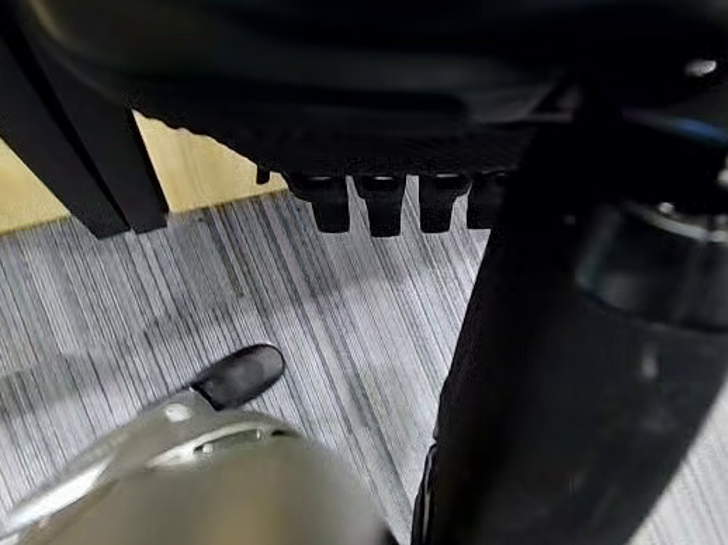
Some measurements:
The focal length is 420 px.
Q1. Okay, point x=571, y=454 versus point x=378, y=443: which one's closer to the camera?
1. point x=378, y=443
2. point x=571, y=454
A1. 2

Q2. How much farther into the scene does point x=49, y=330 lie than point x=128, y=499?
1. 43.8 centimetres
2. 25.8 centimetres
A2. 1

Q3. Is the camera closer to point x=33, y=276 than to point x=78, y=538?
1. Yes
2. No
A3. 2

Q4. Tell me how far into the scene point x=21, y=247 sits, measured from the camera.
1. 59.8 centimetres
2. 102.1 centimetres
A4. 1

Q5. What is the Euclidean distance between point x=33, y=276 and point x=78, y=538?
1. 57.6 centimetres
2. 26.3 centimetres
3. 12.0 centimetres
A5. 1

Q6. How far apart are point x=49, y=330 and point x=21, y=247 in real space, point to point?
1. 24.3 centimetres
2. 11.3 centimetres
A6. 2

